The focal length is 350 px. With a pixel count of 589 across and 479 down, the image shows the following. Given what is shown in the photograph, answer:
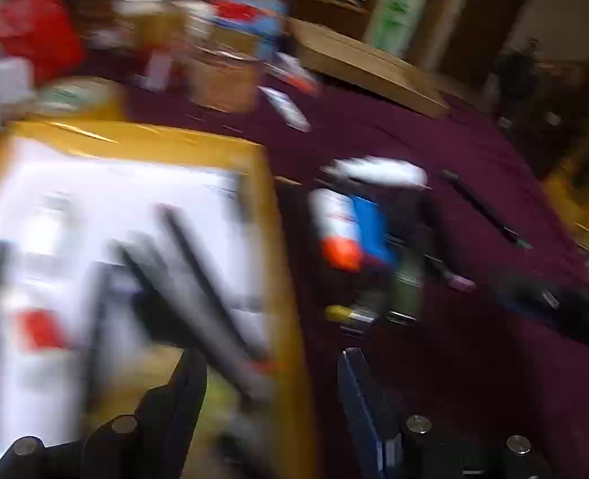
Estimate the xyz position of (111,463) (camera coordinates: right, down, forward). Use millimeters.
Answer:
(-39, 48, 57)

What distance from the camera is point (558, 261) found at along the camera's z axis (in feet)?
1.369

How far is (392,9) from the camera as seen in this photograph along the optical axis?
1.180 m

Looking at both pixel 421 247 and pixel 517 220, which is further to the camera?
pixel 517 220

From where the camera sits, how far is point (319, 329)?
236 mm

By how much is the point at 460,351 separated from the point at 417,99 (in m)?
0.495

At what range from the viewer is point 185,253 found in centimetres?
22.7

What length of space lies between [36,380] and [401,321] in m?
0.248

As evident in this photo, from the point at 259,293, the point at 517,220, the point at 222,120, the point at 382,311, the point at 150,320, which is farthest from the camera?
the point at 517,220

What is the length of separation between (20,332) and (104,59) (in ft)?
1.570

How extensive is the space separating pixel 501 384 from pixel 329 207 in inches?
8.50

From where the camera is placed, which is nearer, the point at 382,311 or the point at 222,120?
the point at 382,311

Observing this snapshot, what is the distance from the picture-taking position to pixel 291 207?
30.9cm

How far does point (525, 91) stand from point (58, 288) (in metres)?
3.606

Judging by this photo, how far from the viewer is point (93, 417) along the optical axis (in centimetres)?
13.7

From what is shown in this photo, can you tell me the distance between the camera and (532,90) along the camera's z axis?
256.2 cm

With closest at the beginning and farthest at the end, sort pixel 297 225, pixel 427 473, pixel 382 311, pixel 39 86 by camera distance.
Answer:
pixel 427 473
pixel 382 311
pixel 297 225
pixel 39 86

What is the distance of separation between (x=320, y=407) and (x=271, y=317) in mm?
64

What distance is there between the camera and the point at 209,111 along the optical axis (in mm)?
398

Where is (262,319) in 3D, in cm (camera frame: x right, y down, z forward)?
(-2.0, 5.0, 21.5)

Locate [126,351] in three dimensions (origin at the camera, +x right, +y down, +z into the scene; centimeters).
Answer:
(-9.2, 6.1, 17.0)

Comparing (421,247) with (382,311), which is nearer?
(382,311)

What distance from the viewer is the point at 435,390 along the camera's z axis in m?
0.225
